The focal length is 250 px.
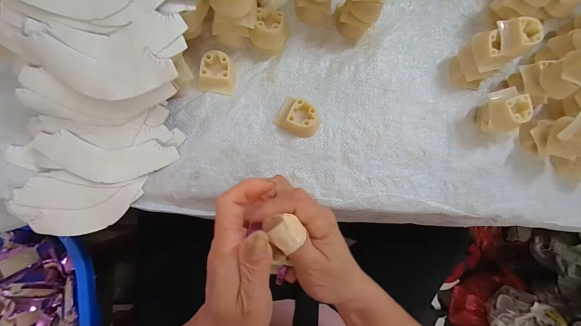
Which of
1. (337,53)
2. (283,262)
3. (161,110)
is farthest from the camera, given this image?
(337,53)

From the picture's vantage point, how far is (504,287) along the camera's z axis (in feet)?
2.965

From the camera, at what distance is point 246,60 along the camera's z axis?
28.1 cm

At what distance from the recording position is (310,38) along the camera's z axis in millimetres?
296

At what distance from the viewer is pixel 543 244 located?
90.8cm

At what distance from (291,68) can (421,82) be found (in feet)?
0.536

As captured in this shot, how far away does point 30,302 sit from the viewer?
332mm

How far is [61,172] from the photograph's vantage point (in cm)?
23.0

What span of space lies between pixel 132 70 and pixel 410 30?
318mm

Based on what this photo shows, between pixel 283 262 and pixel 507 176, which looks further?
pixel 507 176

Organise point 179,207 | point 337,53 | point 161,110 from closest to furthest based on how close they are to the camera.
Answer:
1. point 161,110
2. point 179,207
3. point 337,53

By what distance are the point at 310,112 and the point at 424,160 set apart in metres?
0.147

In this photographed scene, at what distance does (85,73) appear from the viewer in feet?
0.669

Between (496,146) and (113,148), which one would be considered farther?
(496,146)

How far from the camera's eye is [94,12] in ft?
0.633

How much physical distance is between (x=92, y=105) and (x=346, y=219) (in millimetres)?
297

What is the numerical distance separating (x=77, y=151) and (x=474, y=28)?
0.481 meters

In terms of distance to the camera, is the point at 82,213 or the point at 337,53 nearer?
the point at 82,213

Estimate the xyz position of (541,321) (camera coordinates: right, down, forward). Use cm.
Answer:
(79.6, 50.2, 79.1)

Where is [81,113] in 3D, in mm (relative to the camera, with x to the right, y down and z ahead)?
(-184, -43, 219)

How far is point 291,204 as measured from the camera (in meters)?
0.176

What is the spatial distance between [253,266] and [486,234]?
120.5 centimetres

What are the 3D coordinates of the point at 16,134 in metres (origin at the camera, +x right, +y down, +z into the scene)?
(-0.254, -0.027, 0.232)
